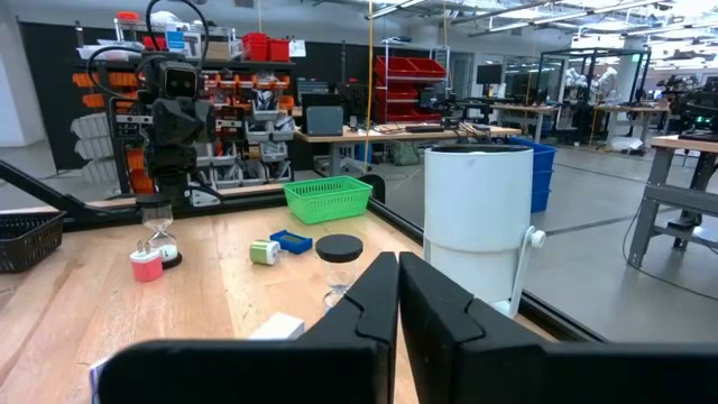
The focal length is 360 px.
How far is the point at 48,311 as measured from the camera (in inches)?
16.09

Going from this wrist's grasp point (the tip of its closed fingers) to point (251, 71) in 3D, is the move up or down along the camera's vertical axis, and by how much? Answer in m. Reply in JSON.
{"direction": "up", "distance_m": 0.781}

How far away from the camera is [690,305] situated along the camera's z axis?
71.71 inches

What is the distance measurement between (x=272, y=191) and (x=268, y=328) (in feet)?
1.58

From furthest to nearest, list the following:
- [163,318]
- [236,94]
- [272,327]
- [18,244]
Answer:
[236,94] → [18,244] → [163,318] → [272,327]

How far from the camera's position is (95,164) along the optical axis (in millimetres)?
2362

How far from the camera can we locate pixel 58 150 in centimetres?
334.2

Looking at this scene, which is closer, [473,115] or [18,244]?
[18,244]

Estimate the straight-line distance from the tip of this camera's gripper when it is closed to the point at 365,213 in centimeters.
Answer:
62.2

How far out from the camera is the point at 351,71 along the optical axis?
176.50 inches

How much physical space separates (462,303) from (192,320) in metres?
0.40

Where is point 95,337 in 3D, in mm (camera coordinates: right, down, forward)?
(-271, 136, 367)

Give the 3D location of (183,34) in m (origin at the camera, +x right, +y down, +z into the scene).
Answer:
(-1.108, -1.055, 2.245)

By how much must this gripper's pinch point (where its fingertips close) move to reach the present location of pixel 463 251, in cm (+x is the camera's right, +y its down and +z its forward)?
(8.7, 2.7, 23.8)

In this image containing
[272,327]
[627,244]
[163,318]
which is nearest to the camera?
[272,327]

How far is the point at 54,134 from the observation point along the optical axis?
3.32 metres

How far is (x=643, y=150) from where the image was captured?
5.04 metres

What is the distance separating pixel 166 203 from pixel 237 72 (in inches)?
70.85

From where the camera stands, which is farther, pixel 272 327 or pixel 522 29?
pixel 522 29

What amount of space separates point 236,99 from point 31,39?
8.226 feet

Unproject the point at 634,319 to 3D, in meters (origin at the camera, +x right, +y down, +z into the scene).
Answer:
(1.304, 0.551, 1.722)

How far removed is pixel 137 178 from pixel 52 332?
7.556 ft

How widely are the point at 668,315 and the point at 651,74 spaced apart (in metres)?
4.72

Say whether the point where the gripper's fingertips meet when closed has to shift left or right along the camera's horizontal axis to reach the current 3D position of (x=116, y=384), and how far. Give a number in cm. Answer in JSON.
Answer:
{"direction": "left", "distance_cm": 3.4}

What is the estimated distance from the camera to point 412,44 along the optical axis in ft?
16.27

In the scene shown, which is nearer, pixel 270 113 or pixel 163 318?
pixel 163 318

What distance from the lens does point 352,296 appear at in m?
0.07
